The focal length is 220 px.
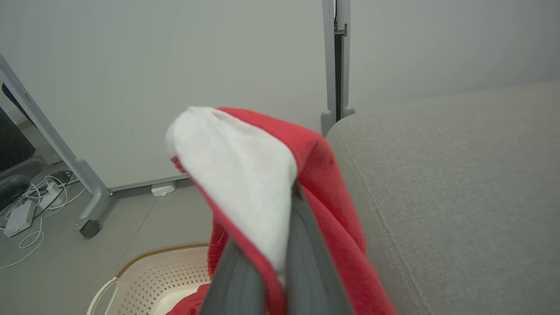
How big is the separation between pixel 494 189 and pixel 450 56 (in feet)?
2.130

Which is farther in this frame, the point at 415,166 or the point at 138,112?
the point at 138,112

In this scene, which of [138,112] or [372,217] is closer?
[372,217]

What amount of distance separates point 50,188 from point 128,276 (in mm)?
985

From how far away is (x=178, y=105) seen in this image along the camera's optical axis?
717mm

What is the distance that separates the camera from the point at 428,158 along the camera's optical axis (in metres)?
0.299

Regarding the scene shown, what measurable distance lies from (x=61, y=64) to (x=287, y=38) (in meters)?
0.689

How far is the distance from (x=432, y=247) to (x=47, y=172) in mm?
2016

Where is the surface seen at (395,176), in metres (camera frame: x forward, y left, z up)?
(0.296, -0.162, -0.028)

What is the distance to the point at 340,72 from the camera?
2.294 ft

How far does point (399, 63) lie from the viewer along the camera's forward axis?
68.1 centimetres

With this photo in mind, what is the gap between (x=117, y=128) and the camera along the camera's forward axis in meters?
0.747

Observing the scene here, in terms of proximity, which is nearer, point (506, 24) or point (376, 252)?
point (376, 252)

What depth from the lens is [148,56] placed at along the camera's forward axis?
625mm

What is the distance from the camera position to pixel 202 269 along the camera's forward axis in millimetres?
532

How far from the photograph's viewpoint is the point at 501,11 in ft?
1.944

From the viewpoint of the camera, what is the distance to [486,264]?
182 mm

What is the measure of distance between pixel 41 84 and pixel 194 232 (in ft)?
2.245

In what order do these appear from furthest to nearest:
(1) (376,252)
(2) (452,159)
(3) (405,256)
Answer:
1. (2) (452,159)
2. (1) (376,252)
3. (3) (405,256)

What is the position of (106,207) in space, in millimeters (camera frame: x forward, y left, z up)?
(921, 763, -227)

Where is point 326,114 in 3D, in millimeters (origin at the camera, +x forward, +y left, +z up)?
(771, -171, 149)

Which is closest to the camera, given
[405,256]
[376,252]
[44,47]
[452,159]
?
[405,256]

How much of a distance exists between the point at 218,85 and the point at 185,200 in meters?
0.483
